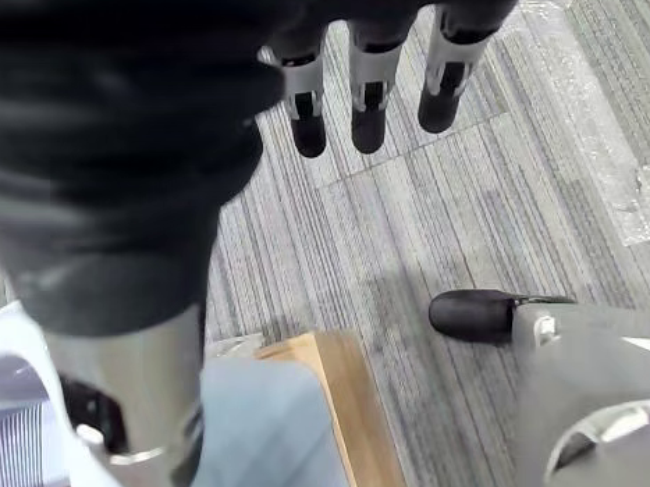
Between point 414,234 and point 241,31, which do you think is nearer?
point 241,31

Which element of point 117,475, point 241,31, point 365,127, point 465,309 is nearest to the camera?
point 241,31

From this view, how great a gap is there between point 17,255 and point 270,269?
644mm

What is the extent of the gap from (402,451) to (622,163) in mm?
477

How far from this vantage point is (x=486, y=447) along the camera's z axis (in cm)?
59.2

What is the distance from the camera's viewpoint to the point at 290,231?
27.77 inches

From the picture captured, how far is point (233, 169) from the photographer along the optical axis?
2.90 inches

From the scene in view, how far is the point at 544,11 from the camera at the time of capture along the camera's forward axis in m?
0.646

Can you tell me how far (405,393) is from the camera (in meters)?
0.627

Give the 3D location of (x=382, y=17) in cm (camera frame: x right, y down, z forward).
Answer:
(1.2, -5.0, 9.9)

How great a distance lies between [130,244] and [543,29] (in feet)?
2.405

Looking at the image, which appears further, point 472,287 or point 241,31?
point 472,287

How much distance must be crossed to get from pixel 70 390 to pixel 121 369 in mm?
12

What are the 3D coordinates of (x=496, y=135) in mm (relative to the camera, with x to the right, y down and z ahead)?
(241, -153, 646)

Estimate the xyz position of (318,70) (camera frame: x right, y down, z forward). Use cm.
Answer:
(-0.3, -6.5, 16.5)

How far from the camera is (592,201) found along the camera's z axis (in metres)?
0.602

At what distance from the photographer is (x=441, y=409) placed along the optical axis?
0.612 m

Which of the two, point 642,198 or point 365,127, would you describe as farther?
point 642,198

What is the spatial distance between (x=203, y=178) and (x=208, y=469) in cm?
24.7

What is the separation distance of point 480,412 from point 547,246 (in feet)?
0.777

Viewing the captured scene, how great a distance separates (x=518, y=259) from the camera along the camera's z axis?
61.7 centimetres

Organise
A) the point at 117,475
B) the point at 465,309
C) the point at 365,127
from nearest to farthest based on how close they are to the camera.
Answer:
the point at 117,475 → the point at 365,127 → the point at 465,309

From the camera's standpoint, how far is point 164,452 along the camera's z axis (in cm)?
10.6
